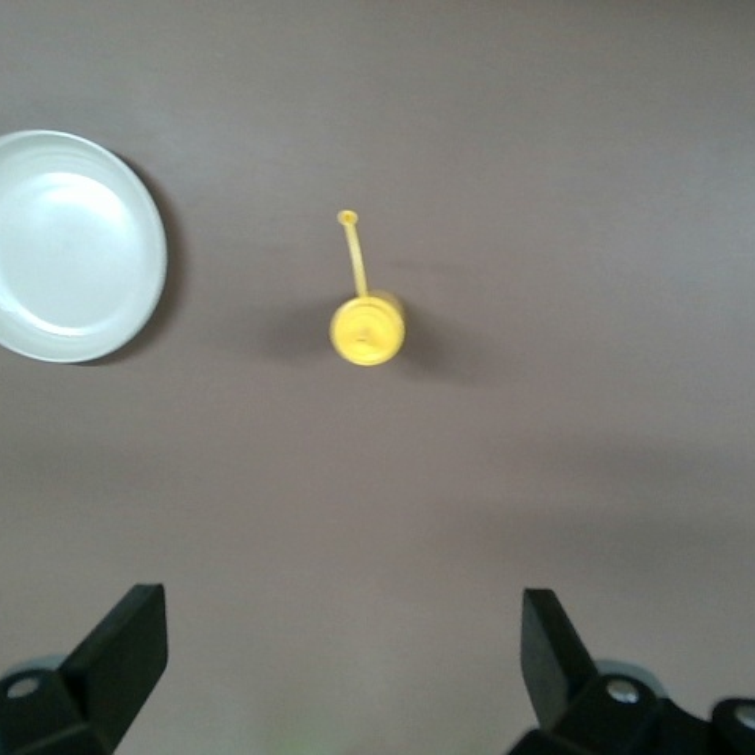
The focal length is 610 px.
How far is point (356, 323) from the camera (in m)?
0.408
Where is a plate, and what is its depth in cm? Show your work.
Pixel: (51, 235)
Endpoints: (51, 131), (51, 360)
Apparent size = 360 - 131 = 229 px
Actual size ≈ 19.9 cm
Depth = focal length × actual size / apparent size = 610 × 19.9 / 229 = 53.0 cm
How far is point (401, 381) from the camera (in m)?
0.562
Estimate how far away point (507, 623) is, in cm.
60.0
